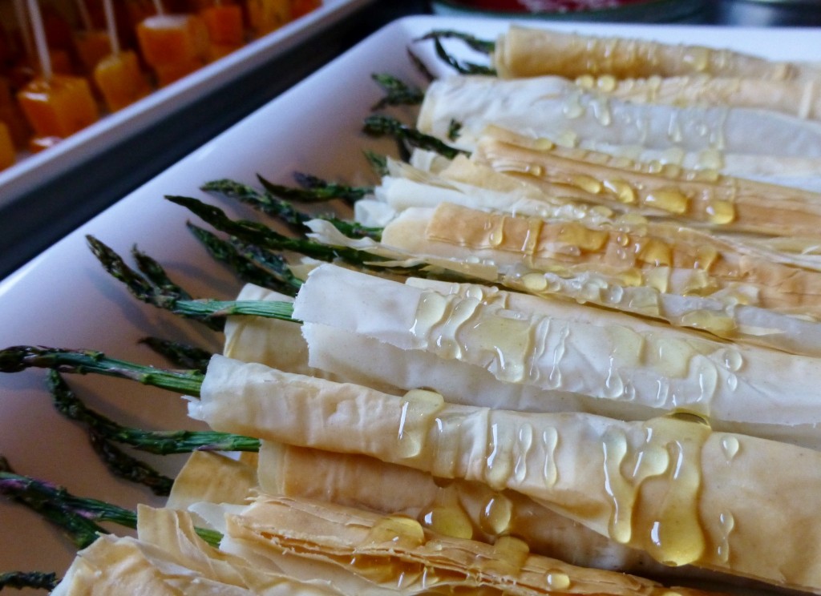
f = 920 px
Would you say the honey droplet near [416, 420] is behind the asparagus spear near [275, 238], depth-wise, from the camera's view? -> no
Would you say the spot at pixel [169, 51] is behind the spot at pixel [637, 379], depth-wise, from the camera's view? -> yes
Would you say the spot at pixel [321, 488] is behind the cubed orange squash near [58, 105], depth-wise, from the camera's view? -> no
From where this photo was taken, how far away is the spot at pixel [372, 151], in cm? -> Depth: 31.0 cm.
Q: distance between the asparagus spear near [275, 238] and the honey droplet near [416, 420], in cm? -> My estimate is 7.9 cm.
